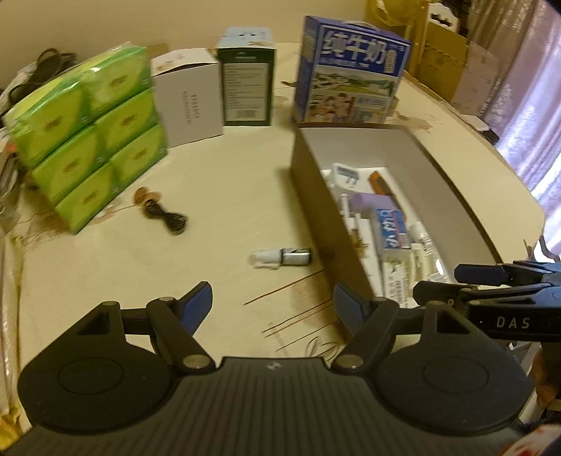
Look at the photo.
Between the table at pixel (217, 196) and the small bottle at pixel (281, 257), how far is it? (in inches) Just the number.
6.7
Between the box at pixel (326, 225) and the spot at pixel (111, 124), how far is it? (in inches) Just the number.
15.3
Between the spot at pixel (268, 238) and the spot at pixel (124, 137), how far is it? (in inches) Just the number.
12.5
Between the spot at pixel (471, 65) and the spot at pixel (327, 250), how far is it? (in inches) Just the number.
47.0
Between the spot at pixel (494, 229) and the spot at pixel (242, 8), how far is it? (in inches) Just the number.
49.8
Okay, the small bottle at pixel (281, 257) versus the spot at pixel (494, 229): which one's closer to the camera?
small bottle at pixel (281, 257)
